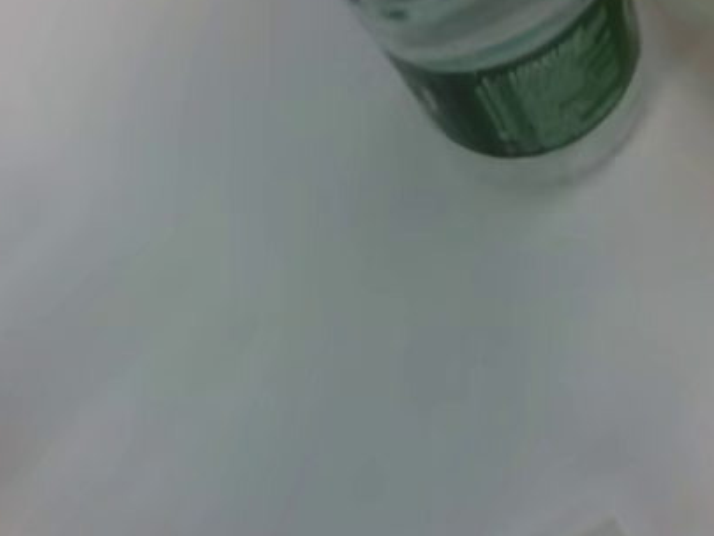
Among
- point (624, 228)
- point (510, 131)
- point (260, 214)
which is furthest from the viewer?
point (260, 214)

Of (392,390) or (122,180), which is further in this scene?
(122,180)

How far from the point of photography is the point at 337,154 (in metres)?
0.330

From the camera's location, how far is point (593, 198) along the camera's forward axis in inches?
11.76

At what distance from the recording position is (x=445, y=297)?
30.5 cm

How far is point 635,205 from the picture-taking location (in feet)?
0.965

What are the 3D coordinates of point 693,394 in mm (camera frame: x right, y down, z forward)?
(86, 32, 276)

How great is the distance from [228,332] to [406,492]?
7.5cm

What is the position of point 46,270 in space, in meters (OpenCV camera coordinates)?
(-0.103, 0.001, 0.354)

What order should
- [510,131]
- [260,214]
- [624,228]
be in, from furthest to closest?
[260,214] → [624,228] → [510,131]

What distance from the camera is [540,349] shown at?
0.292m

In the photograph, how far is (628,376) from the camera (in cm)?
28.2

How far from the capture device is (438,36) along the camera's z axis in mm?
222

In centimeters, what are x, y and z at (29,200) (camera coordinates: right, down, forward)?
(-11.1, -2.3, 36.4)

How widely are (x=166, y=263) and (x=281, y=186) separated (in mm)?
45

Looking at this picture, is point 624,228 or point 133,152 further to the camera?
point 133,152

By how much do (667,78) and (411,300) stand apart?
0.094 m

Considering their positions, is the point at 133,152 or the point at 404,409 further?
the point at 133,152

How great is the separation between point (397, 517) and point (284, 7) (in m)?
0.168

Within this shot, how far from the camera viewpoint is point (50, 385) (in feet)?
1.118

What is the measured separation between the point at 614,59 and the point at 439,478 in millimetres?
119

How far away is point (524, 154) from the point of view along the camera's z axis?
10.83 inches

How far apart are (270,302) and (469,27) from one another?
0.424 feet
